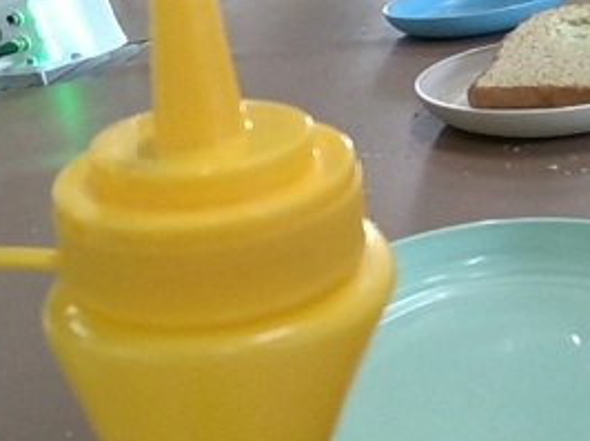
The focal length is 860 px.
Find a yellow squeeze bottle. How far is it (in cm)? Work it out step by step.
Position in the image: (225, 282)
Edge pixels: (61, 268), (359, 356)
Size in the image = sqrt((359 - 61)^2 + (356 - 268)^2) = 311 px
Physical size: about 3.3 cm
Depth = focal length * physical size / size in the image = 860 * 3.3 / 311 = 9.1 cm
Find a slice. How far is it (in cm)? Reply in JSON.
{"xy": [580, 52], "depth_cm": 64.2}
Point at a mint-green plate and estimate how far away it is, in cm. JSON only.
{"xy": [575, 384], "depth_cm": 31.6}
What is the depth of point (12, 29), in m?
1.040
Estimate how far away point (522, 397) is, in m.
0.315
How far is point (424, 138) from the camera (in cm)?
61.2
